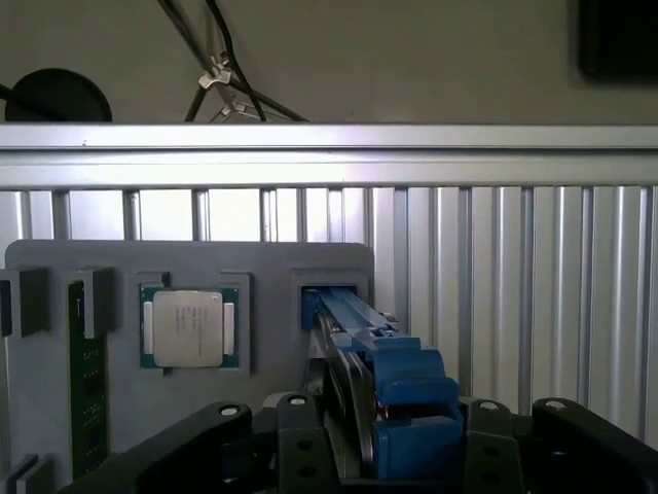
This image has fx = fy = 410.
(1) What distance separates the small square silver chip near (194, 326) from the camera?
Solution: 22.1 cm
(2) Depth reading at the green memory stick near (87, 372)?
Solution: 21.6 cm
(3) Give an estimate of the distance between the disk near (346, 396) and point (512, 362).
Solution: 18.0 cm
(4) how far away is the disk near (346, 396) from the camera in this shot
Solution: 11.8 cm
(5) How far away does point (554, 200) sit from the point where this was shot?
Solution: 26.0 cm
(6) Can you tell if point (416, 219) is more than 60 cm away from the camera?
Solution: no
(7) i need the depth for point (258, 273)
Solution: 23.5 cm
